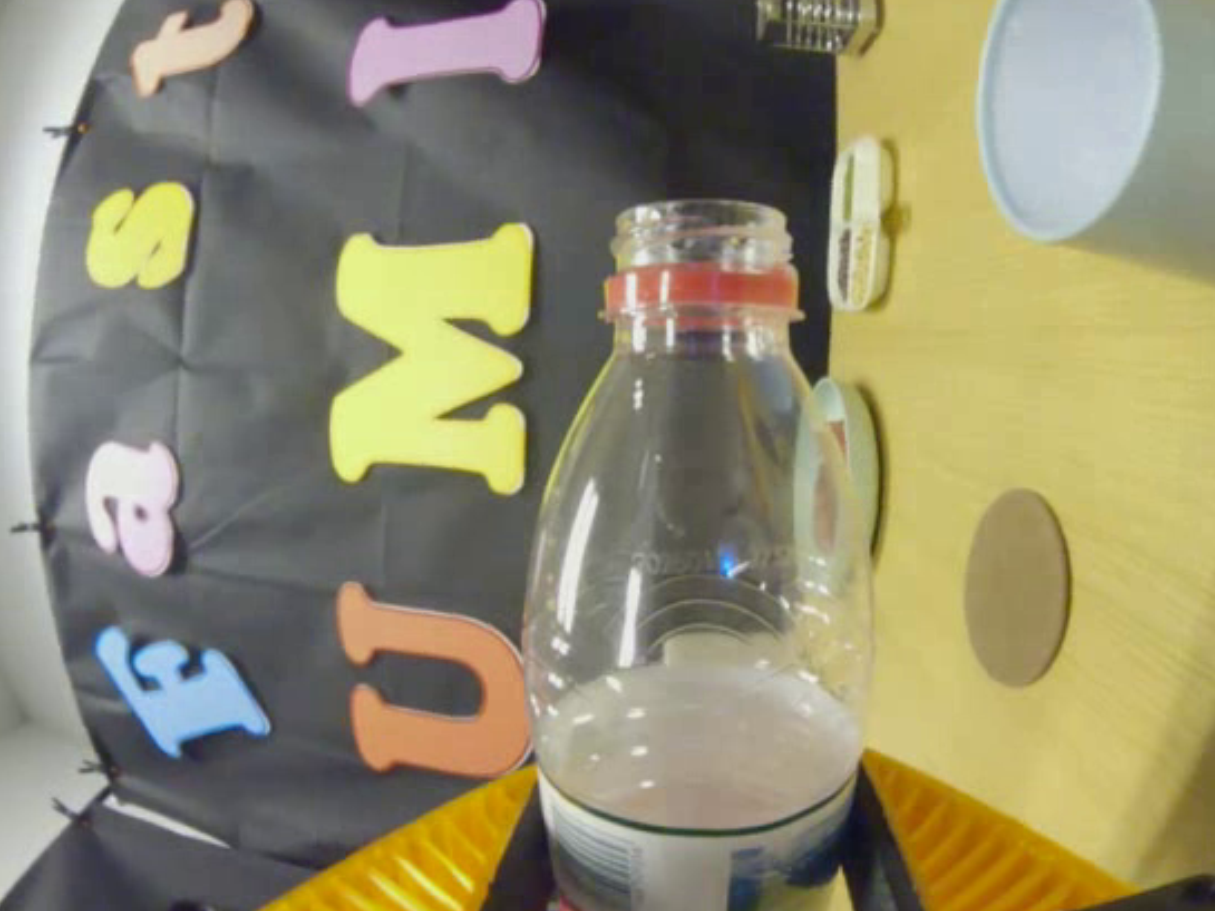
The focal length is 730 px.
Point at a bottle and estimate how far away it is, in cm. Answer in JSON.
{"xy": [701, 609], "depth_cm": 10.2}
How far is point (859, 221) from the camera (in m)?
0.543
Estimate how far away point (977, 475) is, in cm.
37.3
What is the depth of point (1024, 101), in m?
0.131
